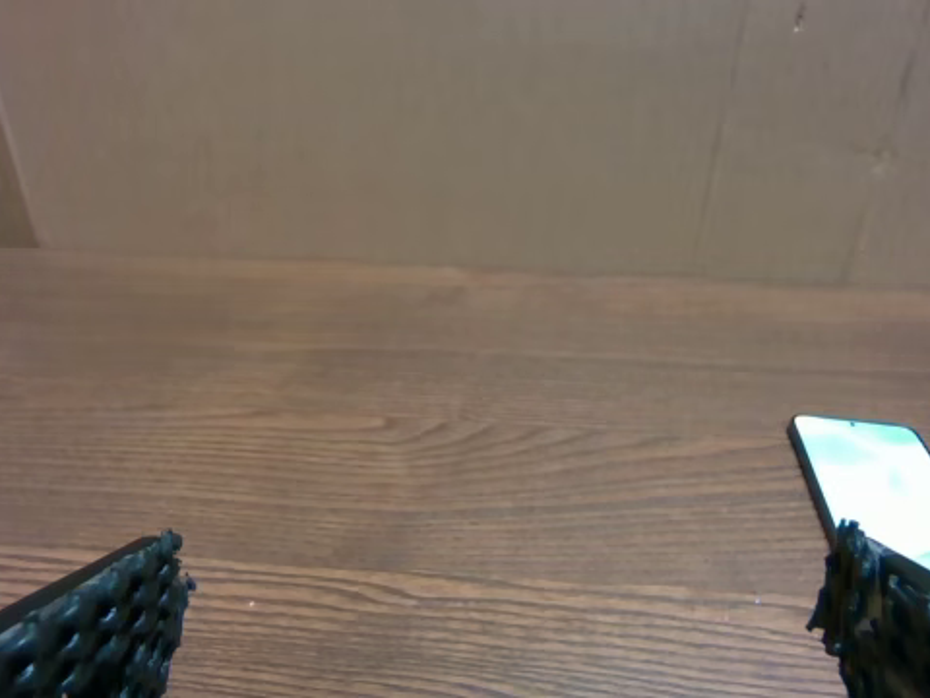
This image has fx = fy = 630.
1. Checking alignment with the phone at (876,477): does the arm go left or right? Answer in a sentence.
The phone at (876,477) lies to the gripper's right.
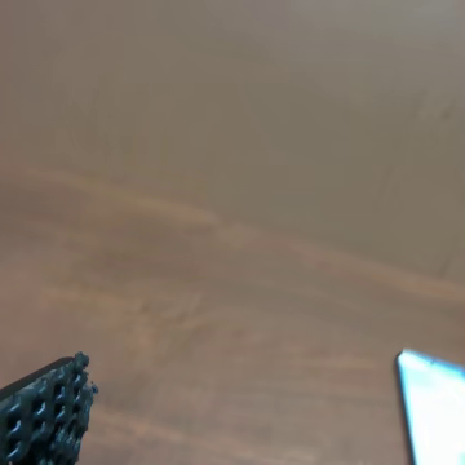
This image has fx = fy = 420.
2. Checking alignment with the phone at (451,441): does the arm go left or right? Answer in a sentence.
The phone at (451,441) lies to the gripper's right.
